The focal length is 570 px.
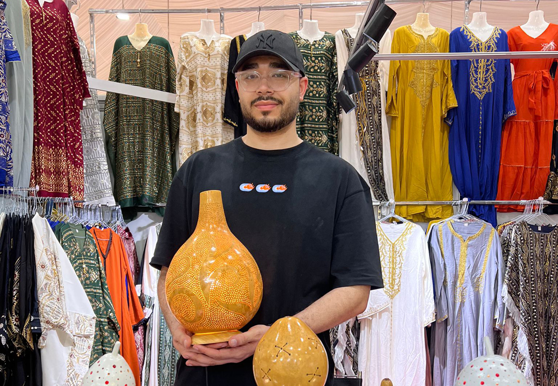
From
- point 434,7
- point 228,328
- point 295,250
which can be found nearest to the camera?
point 228,328

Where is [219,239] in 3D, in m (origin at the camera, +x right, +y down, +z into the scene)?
(-0.11, 0.09, 1.06)

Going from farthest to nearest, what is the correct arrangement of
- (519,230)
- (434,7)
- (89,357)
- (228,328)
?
(434,7) > (519,230) > (89,357) > (228,328)

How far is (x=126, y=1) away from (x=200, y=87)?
2021 mm

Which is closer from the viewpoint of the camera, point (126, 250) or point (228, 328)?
point (228, 328)

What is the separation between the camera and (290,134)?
4.77ft

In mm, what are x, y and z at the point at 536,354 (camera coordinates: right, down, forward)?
(1463, 918, 3215)

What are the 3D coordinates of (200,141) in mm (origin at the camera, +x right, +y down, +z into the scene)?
(-475, -307, 3400)

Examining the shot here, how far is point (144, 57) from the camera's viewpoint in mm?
3584

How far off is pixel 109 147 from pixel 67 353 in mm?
1394

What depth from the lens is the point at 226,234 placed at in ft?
3.56

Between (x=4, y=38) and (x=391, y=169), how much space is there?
2225 mm

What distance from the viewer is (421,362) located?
10.7 feet

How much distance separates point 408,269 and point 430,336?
492 millimetres

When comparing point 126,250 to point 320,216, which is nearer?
point 320,216

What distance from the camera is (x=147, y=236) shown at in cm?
377

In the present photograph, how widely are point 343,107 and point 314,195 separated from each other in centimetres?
50

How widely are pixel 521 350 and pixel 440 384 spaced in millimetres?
517

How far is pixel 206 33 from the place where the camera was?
3541mm

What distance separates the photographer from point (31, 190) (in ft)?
9.27

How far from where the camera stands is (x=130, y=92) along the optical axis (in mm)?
3322

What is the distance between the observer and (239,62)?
1.33 meters

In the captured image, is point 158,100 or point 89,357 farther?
point 158,100
